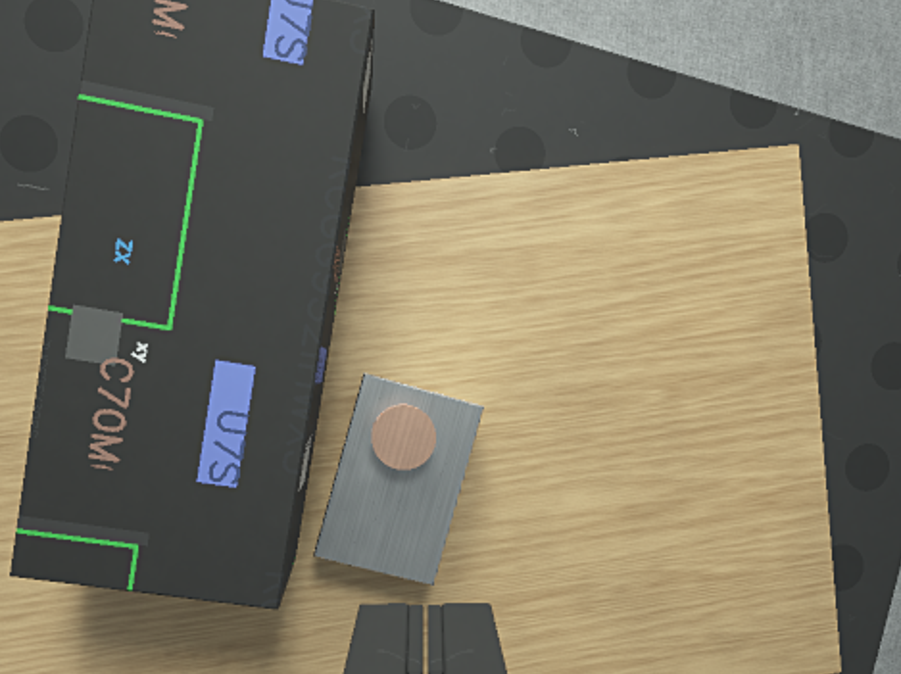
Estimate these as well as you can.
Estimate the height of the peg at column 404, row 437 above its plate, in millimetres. 7
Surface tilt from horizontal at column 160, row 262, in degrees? 0
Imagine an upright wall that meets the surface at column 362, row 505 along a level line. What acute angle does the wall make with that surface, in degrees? 90
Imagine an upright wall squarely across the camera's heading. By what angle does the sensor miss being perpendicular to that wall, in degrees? 8
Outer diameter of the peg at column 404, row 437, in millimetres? 23
